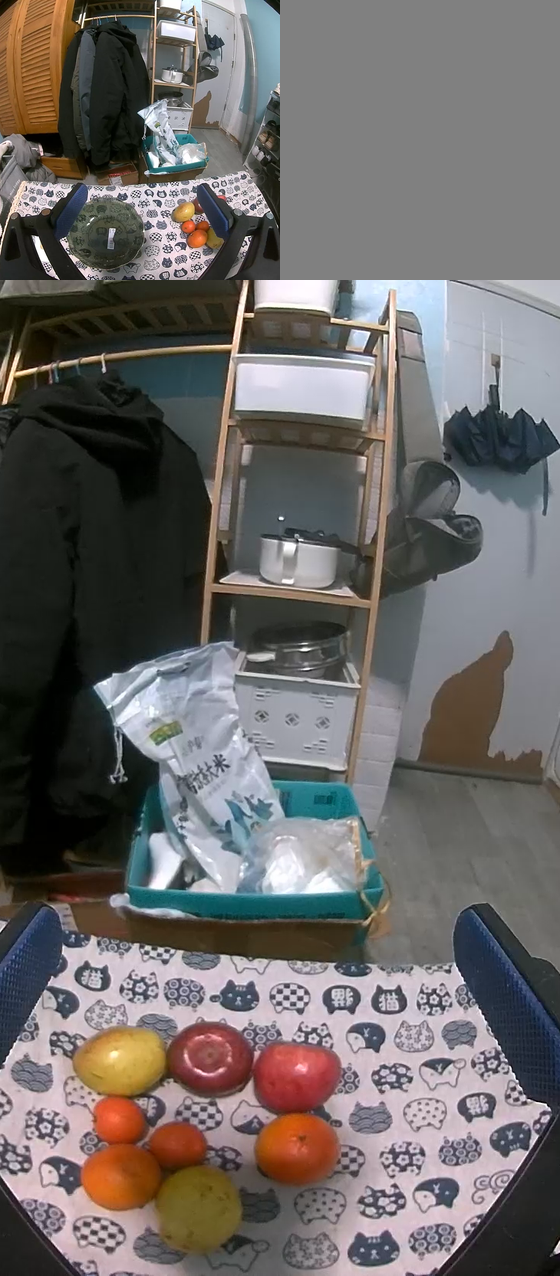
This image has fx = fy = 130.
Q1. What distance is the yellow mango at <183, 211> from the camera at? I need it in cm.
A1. 35.4 cm

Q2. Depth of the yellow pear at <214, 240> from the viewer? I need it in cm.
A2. 26.2 cm

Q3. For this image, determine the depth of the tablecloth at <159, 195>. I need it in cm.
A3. 46.7 cm

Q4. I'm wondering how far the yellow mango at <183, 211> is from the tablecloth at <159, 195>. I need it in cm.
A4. 13.0 cm

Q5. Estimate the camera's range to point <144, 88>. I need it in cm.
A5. 76.4 cm

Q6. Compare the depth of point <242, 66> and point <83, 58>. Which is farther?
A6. point <242, 66>

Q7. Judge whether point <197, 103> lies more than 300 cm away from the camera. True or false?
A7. false

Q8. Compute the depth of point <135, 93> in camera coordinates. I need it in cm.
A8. 63.5 cm

